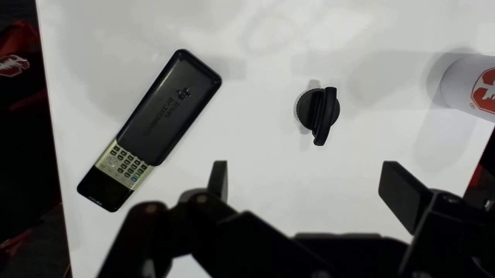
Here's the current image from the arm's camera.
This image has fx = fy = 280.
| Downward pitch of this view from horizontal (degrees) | 69 deg |
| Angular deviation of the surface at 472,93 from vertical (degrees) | 4 deg |
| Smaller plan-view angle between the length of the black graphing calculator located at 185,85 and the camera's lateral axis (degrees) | 50 deg |
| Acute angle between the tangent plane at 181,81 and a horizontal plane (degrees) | 3 deg |
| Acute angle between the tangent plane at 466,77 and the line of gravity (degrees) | 2 deg |
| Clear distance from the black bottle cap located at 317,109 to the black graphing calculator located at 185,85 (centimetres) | 12.8 centimeters |
